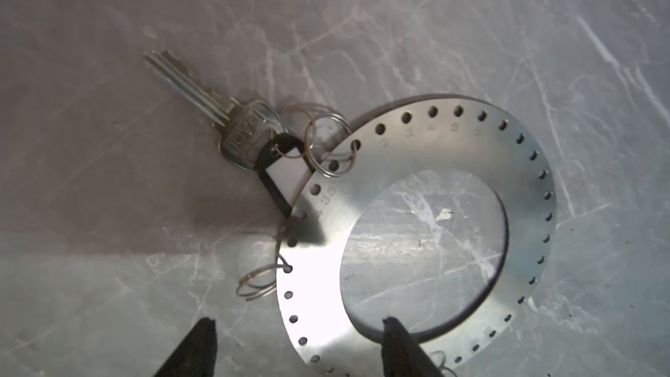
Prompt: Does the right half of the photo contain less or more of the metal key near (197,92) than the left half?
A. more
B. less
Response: B

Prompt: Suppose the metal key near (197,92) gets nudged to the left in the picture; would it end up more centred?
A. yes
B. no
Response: B

